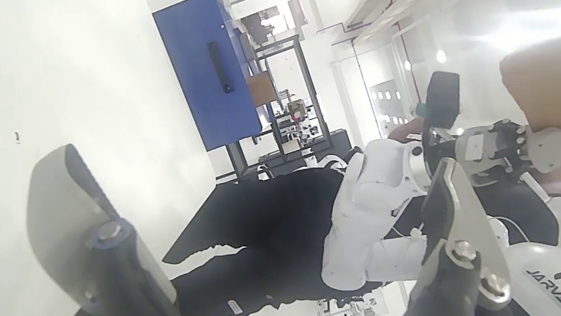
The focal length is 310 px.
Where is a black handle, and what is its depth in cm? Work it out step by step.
Position in the image: (212, 47)
Endpoints: (211, 42), (228, 93)
Span in pixels = √((228 - 211)² + (93 - 42)²) = 54 px
True span ≈ 13.9 cm
Depth = focal length × true span / span in pixels = 310 × 13.9 / 54 = 79.8 cm
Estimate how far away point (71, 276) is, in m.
0.074
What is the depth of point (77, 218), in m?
0.078
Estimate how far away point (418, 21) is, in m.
6.900
